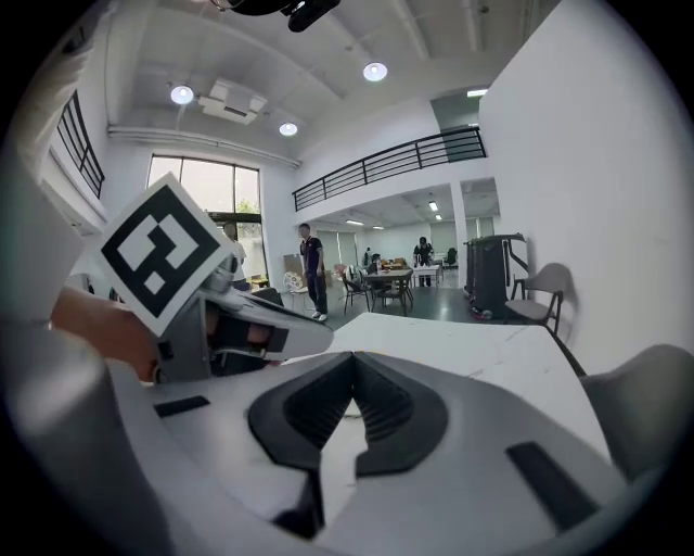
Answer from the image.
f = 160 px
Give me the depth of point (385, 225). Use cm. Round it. About 718 centimeters from the camera.
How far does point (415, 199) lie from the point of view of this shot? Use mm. Roughly 4343 millimeters.
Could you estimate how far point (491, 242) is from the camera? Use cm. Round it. It's roughly 160 centimeters from the lens.
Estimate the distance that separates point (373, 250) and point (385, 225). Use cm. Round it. Around 127 centimeters.
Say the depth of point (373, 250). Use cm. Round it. It's roughly 755 centimeters from the lens.
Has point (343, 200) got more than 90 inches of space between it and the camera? Yes
